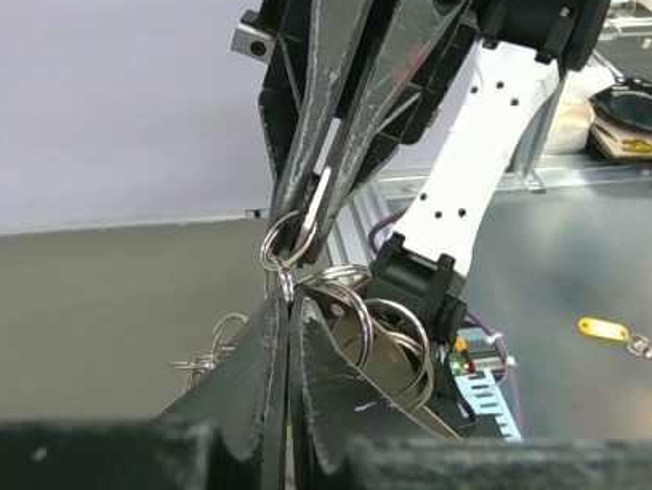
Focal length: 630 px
[request] If I'm looking through this camera, how far away is the point at (58,300)? Answer in a sentence.
[reply] The image puts the point at (58,300) at a depth of 67.3 cm.
[request] For this image, determine the depth of the yellow-tagged key at (601,327). Answer in a sentence.
[reply] The yellow-tagged key at (601,327) has a depth from the camera of 68.4 cm.
[request] Estimate depth: the point at (193,412). Answer in a sentence.
[reply] The z-distance from the camera to the point at (193,412) is 8.1 cm.
